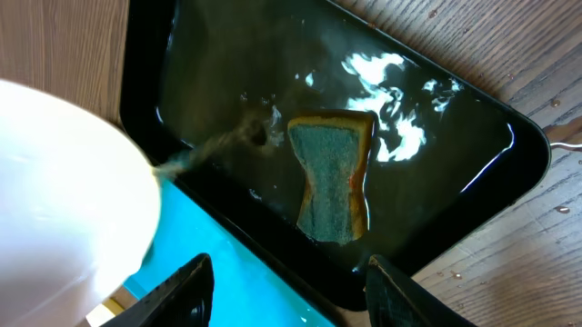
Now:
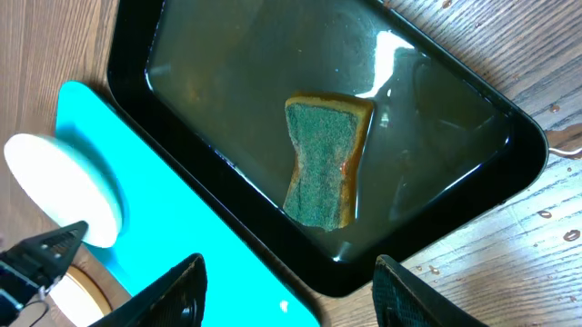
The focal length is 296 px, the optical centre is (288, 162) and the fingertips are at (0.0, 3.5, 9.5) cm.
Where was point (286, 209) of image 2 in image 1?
[301, 226]
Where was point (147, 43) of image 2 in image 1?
[155, 80]
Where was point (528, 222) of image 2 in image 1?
[546, 218]
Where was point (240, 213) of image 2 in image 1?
[258, 235]
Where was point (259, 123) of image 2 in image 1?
[267, 146]
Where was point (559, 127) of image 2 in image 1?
[563, 121]
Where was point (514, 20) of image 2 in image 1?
[501, 22]
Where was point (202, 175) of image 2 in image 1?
[219, 203]
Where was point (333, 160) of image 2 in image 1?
[340, 175]
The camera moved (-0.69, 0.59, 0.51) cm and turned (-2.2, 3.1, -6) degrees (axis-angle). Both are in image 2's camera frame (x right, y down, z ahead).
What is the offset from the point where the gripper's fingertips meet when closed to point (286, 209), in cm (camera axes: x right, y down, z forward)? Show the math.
Same point in image 1: (301, 226)
Lens distortion: small
With the camera's turn undone = (301, 226) rotated by (2.2, -3.1, 6) degrees = (279, 214)
Disparity in x = 279 - 286 = -7 px, too small to triangulate
Estimated depth: about 23.3 cm
Right of the camera = (x - centre x) * depth / focal length = (286 - 288) * 23.3 / 296 = -0.2 cm
Down from the camera = (y - centre y) * depth / focal length = (209 - 162) * 23.3 / 296 = 3.7 cm
Offset = (right, down, depth) - fingertips = (-0.2, 3.7, 23.3) - (0.0, 3.5, 9.5) = (-0.2, 0.2, 13.8) cm
Would the fingertips close on that exact spot? no
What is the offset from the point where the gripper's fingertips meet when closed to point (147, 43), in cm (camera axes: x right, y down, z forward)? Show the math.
Same point in image 1: (155, 80)
Lens distortion: small
With the camera's turn undone = (155, 80) rotated by (2.2, -3.1, 6) degrees = (144, 50)
Disparity in y = 50 - 43 = 7 px, too small to triangulate
Estimated depth: about 25.7 cm
Right of the camera: about -12.3 cm
Down from the camera: about -10.5 cm
Offset = (right, down, depth) - fingertips = (-12.3, -10.5, 25.7) - (0.0, 3.5, 9.5) = (-12.3, -14.0, 16.2) cm
Would the fingertips close on that exact spot? no
